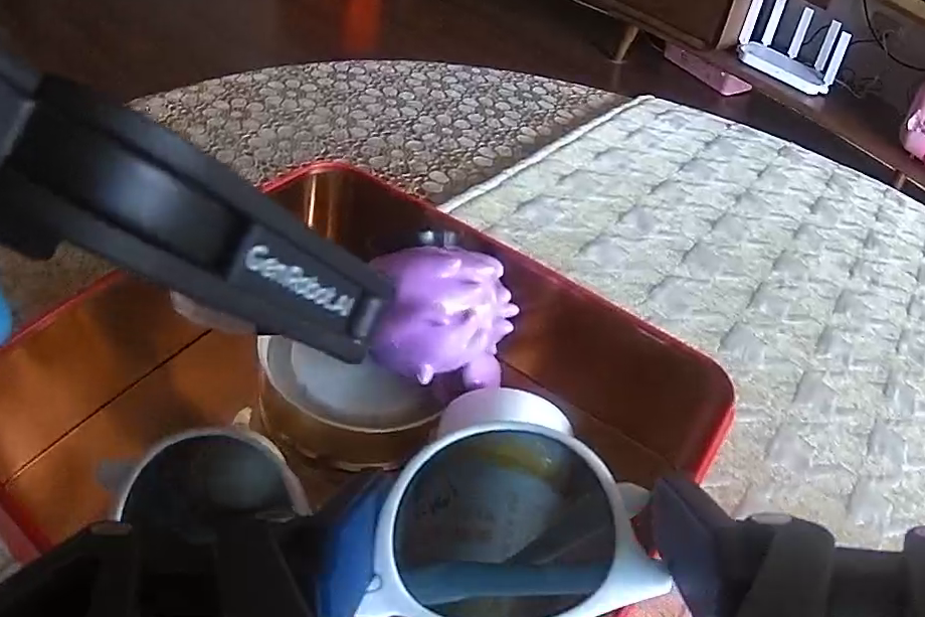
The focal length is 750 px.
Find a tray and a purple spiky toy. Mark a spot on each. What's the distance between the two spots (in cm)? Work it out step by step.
Tray: pixel (104, 375), depth ≈ 22.7 cm
Purple spiky toy: pixel (450, 316), depth ≈ 22.2 cm
Offset in the image plane ≈ 12.4 cm
Depth offset = 22.7 − 22.2 = 0.5 cm
Straight-line distance = √(offset in the image plane² + depth offset²) = √(12.4² + 0.5²) = 12.4 cm
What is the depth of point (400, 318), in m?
0.220
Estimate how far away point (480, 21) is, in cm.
190.5
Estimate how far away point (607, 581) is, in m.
0.126
